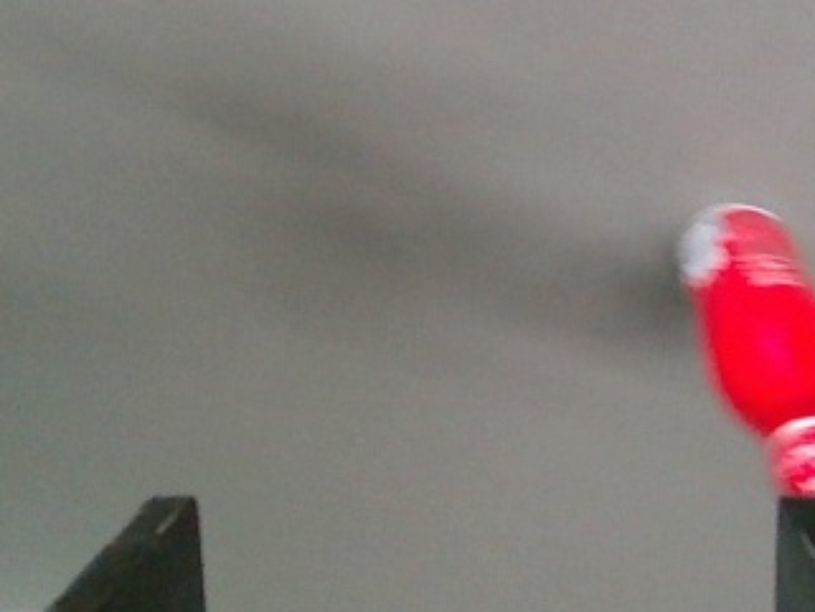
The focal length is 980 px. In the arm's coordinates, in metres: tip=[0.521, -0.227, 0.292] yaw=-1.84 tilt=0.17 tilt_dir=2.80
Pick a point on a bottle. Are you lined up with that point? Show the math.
Bottle: pixel (775, 359)
Spot straight below the gripper: (526, 108)
Offset right in the picture: about 0.085 m
Offset up in the picture: about -0.061 m
Picture right, in the arm's axes = (cos(yaw), sin(yaw)) = (cos(-1.84), sin(-1.84)) = (-0.266, -0.964)
Picture up, in the arm's axes = (-sin(yaw), cos(yaw)) = (0.964, -0.266)
Move = offset right * picture right + offset up * picture up = 0.085 * (-0.266, -0.964) + (-0.061) * (0.964, -0.266) = (-0.081, -0.066) m
Goal = tip + move = (0.521, -0.227) + (-0.081, -0.066) = (0.440, -0.293) m
Length of the move = sqrt((-0.081)^2 + (-0.066)^2) = 0.104 m
Lined up (within 0.02 m)? 0.104 >= 0.02, so no
